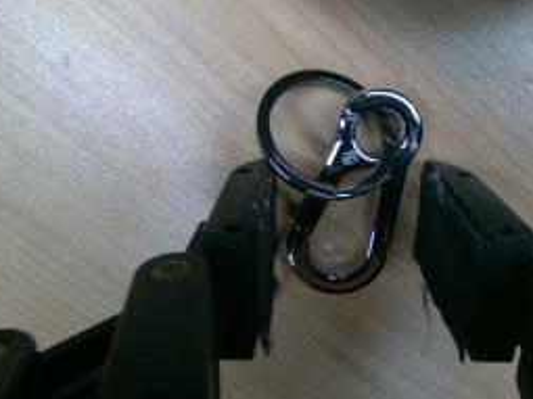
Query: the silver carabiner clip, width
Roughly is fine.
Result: Approx. 3 centimetres.
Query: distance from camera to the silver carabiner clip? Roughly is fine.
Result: Approx. 9 centimetres.
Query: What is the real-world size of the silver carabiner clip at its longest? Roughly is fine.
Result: Approx. 4 centimetres.
